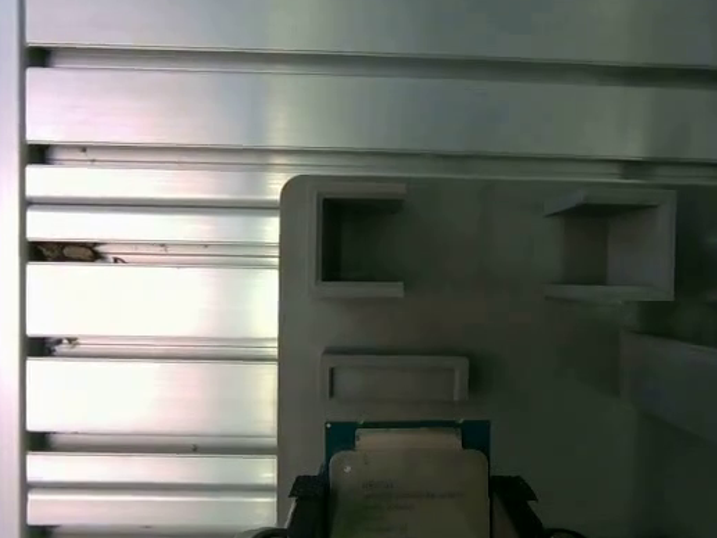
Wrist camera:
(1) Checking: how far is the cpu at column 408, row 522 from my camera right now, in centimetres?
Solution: 13.8 cm
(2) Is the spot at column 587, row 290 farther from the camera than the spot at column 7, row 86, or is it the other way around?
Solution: The spot at column 7, row 86
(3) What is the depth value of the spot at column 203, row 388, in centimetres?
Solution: 22.9 cm
